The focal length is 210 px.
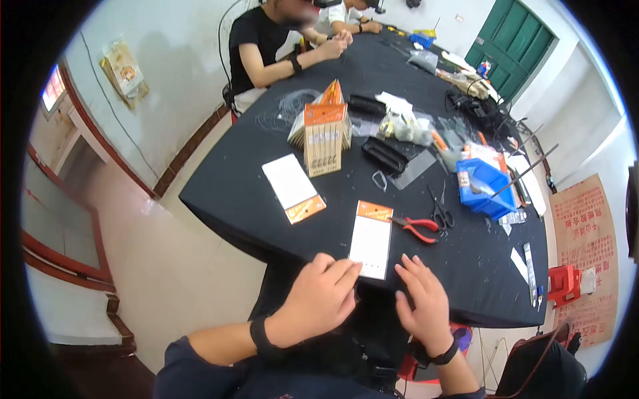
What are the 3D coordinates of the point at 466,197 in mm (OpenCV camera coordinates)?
(319, -37, 406)

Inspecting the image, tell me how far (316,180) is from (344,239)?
13.2cm

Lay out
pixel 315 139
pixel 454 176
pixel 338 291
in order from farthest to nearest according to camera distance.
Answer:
pixel 454 176 > pixel 315 139 > pixel 338 291

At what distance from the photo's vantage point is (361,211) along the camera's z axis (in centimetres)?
39.2

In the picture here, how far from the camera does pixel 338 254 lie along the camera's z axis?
0.35m

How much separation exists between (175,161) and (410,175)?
129.3 cm

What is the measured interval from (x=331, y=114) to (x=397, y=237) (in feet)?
0.84

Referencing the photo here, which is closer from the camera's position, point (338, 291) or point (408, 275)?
point (338, 291)

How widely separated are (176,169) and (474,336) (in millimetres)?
2279

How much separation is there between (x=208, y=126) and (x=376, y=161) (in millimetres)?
1257

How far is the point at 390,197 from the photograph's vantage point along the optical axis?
418 millimetres

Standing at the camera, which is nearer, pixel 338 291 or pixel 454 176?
pixel 338 291

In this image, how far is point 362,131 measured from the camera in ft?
1.57

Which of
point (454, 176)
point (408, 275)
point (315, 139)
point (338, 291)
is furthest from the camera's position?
point (454, 176)

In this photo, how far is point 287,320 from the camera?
241mm

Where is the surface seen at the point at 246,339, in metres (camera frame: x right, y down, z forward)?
(-0.119, 0.180, 0.230)

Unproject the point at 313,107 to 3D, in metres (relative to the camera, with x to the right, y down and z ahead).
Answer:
(-0.030, -0.175, 0.307)

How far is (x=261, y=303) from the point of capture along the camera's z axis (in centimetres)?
47.8

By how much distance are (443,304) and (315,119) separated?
1.243 feet

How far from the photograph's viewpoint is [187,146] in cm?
102.8

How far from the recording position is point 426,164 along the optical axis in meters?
0.47

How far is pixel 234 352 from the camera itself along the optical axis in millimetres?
220
